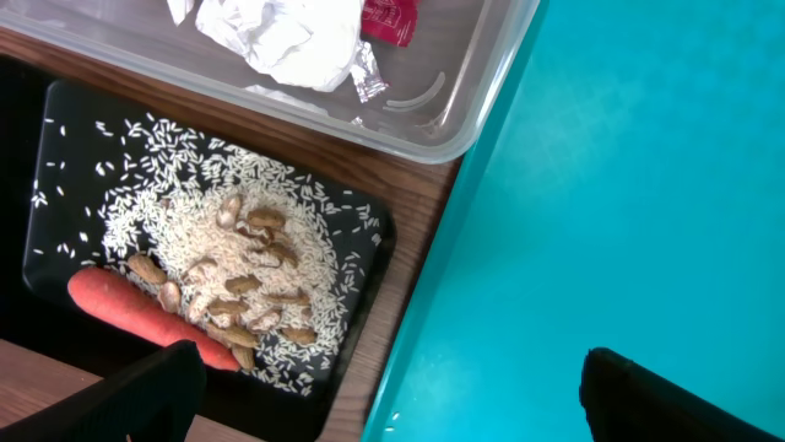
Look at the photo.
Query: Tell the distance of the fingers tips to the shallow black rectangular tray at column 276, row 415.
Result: Approximately 0.243 meters
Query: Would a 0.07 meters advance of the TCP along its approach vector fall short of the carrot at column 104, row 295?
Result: Yep
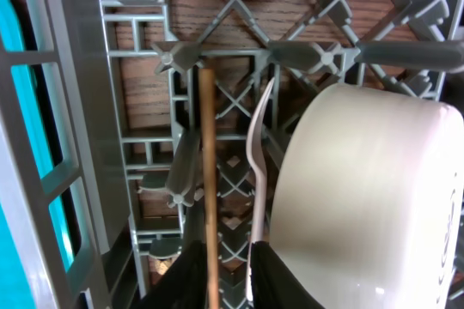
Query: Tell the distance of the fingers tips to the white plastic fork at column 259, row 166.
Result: Approximately 0.080 meters
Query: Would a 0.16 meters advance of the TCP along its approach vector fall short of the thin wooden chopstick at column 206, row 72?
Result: Nope
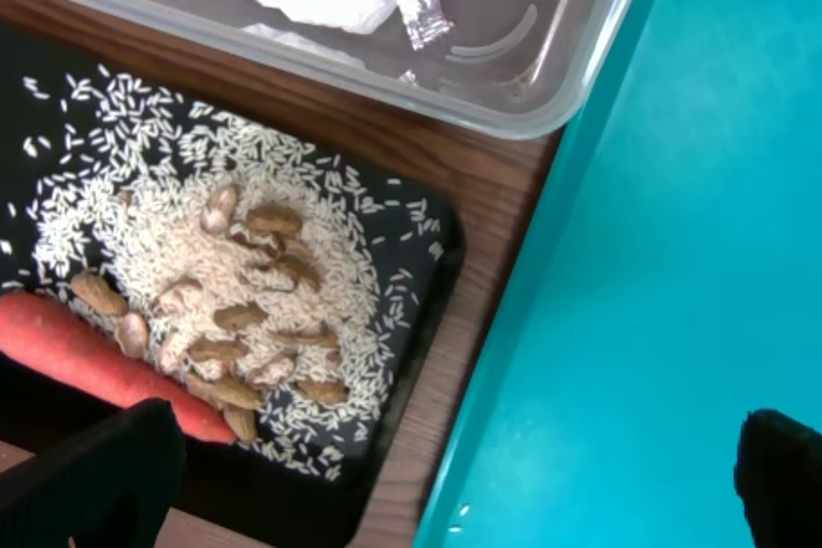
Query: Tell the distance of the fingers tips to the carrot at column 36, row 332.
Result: Approximately 0.274 meters
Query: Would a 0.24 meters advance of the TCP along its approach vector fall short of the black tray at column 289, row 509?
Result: Nope
